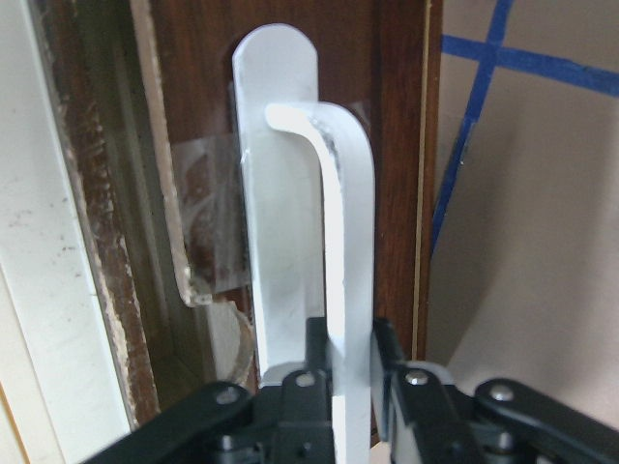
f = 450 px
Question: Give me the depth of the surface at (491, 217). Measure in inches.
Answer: 10.5 in

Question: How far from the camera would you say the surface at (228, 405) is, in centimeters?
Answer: 10.3 cm

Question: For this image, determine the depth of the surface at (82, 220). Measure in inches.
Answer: 6.4 in

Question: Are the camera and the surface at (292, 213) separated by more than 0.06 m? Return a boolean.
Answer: true

